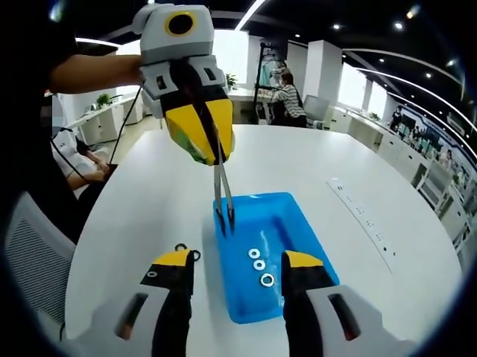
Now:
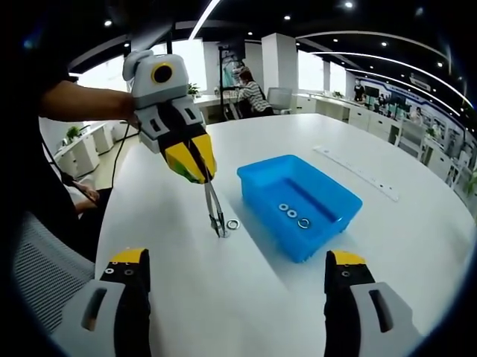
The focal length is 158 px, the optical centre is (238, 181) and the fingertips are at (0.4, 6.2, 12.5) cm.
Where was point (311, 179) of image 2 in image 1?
[298, 230]
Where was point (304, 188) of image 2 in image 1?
[289, 236]
